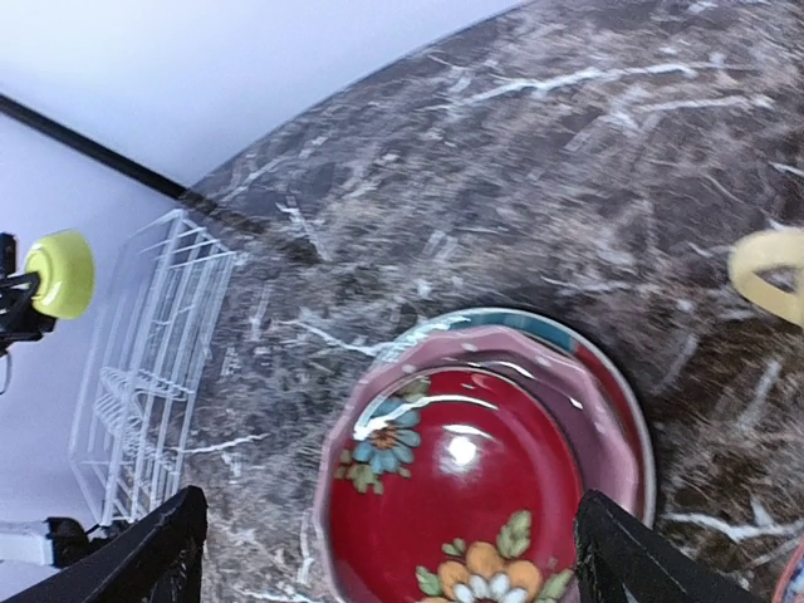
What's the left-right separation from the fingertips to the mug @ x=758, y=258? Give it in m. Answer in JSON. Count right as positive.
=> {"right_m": 0.139}
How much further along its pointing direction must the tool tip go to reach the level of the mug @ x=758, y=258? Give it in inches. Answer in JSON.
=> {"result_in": 2.2}
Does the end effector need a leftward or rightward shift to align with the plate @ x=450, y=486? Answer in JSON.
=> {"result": "right"}
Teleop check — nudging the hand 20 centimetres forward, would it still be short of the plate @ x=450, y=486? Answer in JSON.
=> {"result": false}
